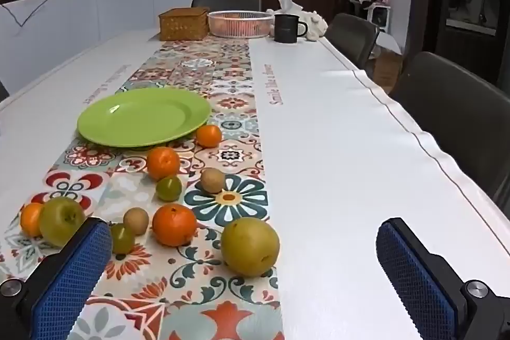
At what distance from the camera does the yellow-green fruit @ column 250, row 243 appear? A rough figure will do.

0.24 meters.

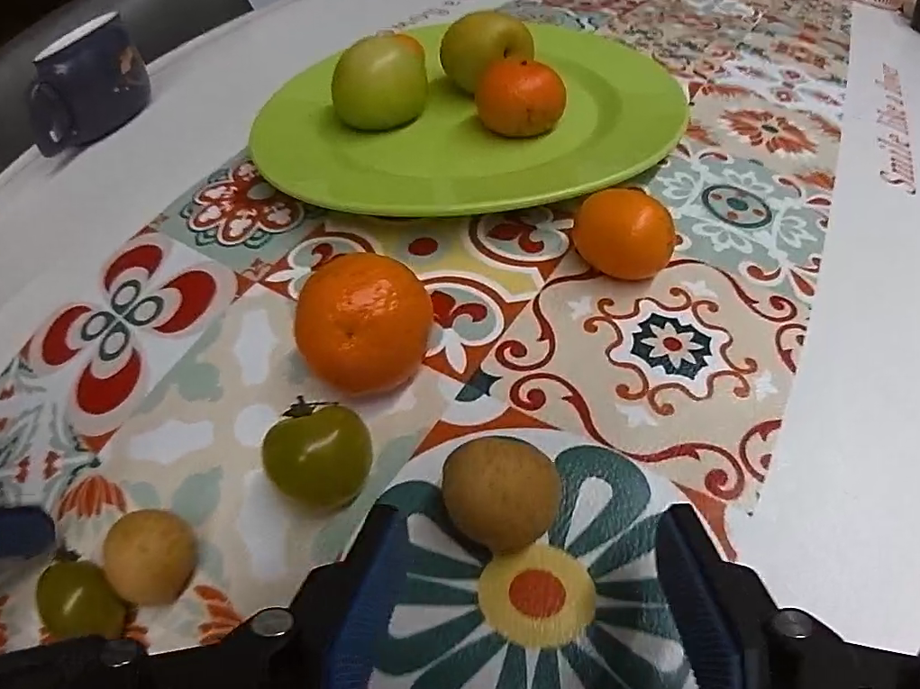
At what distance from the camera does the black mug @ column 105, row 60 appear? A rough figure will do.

0.26 meters.

